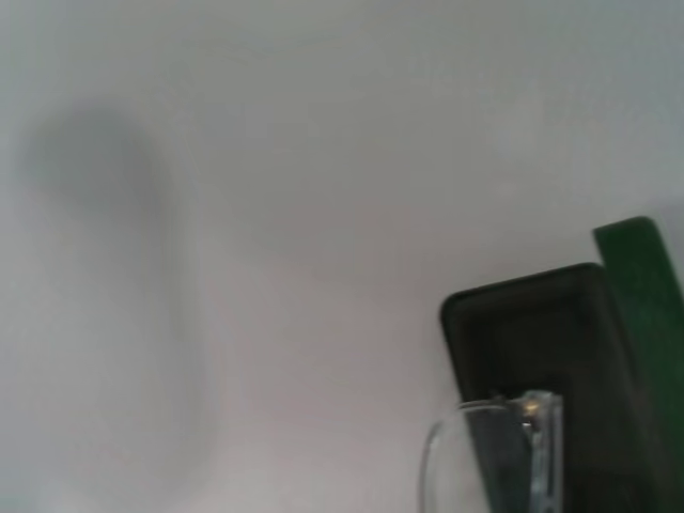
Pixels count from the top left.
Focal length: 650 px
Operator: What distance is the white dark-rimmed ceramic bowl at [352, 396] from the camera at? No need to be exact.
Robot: not in frame
